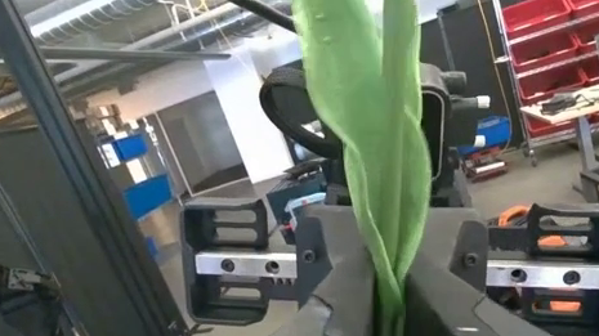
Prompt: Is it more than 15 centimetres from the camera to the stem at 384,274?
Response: No

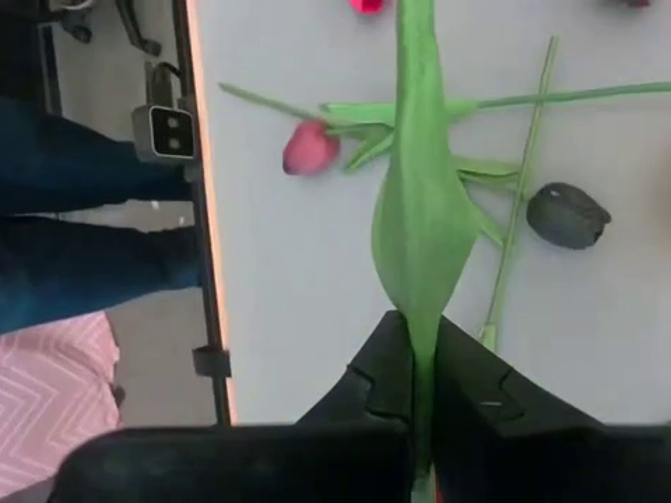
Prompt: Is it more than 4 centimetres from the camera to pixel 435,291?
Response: Yes

